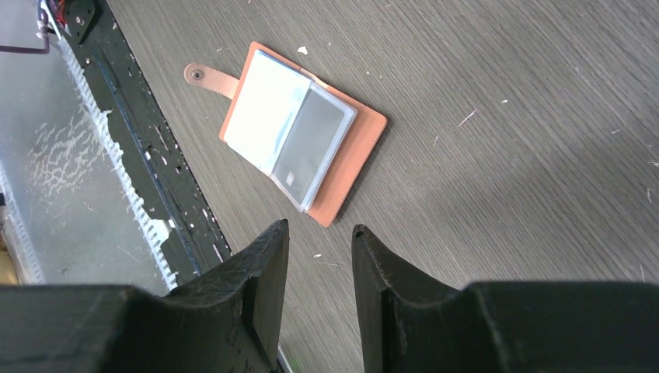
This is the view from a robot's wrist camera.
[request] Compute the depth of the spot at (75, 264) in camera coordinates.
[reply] Somewhere near 54.6 cm.
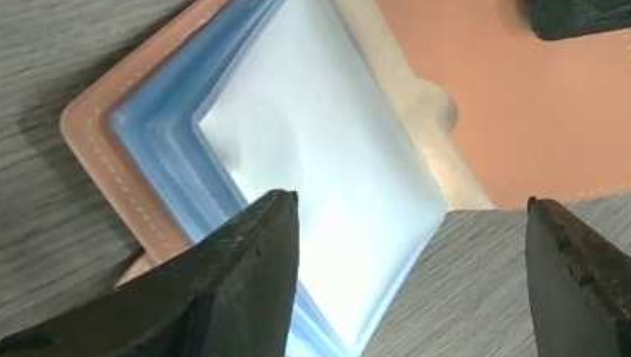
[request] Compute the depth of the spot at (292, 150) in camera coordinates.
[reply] Somewhere near 17.8 cm.
